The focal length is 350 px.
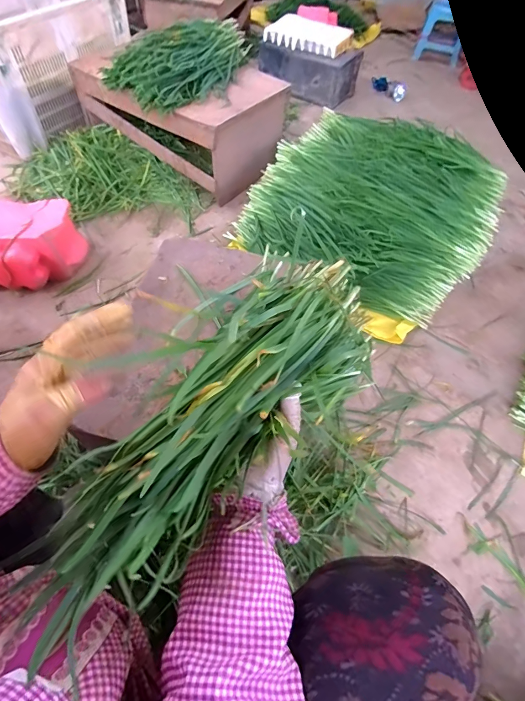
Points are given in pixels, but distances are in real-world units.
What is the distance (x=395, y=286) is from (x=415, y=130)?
25.31 inches

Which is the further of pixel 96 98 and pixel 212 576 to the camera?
pixel 96 98

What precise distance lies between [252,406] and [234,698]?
0.702 ft

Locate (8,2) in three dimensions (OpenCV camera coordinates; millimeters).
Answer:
(-902, -1235, 1251)

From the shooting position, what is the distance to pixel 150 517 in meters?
0.279

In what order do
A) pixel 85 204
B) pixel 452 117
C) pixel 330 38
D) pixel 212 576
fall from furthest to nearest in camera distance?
pixel 452 117 > pixel 330 38 > pixel 85 204 > pixel 212 576

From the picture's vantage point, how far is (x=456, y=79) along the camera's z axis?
1.813m

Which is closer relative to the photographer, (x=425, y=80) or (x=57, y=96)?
(x=57, y=96)

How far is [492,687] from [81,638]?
0.660m

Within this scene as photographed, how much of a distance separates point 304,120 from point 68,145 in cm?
96.1

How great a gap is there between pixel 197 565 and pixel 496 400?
79.8cm

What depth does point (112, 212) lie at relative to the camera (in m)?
1.100

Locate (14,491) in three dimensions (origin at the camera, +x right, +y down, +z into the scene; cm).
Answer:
(-19.2, 11.0, 27.4)

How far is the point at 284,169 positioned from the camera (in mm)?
1018

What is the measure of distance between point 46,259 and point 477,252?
1.062 metres

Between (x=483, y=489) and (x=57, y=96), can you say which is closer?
(x=483, y=489)

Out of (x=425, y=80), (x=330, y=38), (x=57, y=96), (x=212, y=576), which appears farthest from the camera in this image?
(x=425, y=80)

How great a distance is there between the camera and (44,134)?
121.2 centimetres

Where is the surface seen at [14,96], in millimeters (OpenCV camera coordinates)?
(-752, -770, 1069)

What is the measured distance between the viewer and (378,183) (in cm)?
93.0

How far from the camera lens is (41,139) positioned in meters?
1.217

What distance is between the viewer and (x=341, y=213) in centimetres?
90.1

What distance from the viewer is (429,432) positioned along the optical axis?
77.5 cm
